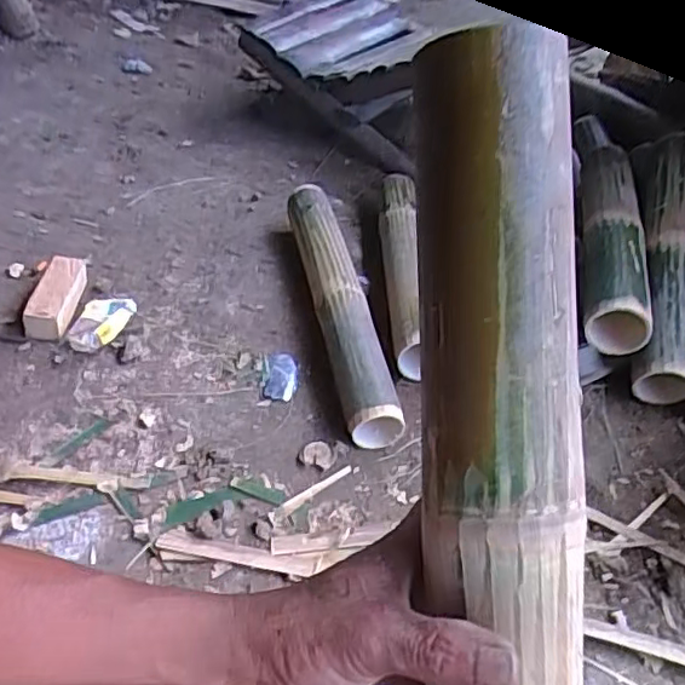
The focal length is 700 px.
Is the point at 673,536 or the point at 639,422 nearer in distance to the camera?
the point at 673,536

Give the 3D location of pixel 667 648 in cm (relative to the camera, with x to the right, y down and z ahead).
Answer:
(29.3, 27.5, 63.5)

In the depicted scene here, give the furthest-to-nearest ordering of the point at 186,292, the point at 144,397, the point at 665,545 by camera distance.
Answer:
the point at 186,292 > the point at 144,397 > the point at 665,545

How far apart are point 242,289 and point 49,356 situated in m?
0.291

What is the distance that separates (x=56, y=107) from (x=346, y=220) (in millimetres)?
907

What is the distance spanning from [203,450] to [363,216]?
67.7cm

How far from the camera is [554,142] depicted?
0.295 m

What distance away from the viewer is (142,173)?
1501 millimetres

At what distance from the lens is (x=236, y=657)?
290mm

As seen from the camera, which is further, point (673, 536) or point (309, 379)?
point (309, 379)

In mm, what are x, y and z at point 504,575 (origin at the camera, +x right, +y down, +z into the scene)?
(64, 93, 281)

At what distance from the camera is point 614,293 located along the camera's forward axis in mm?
884

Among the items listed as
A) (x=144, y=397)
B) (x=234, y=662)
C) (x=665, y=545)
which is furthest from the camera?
(x=144, y=397)

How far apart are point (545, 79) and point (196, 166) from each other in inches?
54.39

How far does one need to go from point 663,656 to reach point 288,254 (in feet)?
2.465

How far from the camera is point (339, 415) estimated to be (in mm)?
858

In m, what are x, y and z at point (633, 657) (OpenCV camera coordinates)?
(0.261, 0.282, 0.631)

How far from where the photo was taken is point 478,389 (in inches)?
11.36

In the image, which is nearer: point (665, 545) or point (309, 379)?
point (665, 545)

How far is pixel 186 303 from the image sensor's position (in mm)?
1034

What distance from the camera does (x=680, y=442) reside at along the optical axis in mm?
882

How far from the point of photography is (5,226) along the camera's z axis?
3.801 ft

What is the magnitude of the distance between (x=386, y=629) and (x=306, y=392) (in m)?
0.636
